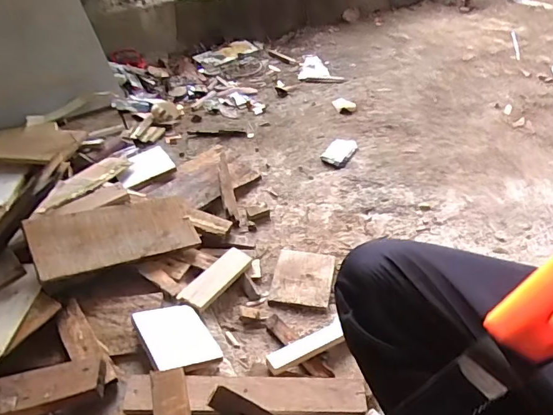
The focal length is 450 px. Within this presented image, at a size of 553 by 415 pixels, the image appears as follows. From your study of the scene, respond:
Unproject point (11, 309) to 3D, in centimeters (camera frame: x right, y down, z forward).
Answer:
(-42.6, 16.5, 75.6)

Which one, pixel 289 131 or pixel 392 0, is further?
pixel 392 0

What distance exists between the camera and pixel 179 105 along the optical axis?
1.50m

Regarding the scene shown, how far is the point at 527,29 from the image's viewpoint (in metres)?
1.98

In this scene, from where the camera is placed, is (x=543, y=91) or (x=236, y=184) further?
(x=543, y=91)

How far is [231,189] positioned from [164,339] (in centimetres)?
43.4

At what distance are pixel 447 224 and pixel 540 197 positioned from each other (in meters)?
0.27

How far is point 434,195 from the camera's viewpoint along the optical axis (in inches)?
43.60

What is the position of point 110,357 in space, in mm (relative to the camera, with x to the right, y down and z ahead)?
(-262, 238, 736)

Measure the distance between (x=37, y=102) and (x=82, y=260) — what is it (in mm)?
703

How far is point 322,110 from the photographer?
57.63 inches

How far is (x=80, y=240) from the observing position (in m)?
0.83

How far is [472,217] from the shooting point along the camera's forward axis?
104.8cm

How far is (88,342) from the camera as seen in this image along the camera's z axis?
29.15 inches

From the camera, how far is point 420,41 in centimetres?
199.3

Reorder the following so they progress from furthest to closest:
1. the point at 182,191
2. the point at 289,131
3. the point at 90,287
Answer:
the point at 289,131
the point at 182,191
the point at 90,287

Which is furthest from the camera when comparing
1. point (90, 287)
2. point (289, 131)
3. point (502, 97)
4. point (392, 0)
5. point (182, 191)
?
point (392, 0)

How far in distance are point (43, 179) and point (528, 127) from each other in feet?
4.29

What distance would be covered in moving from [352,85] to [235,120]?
1.552 ft

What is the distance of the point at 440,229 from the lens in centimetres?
102.0

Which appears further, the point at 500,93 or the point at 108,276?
the point at 500,93

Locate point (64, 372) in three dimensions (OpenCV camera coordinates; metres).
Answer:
(-0.307, 0.239, 0.677)

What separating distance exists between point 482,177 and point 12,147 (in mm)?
1199
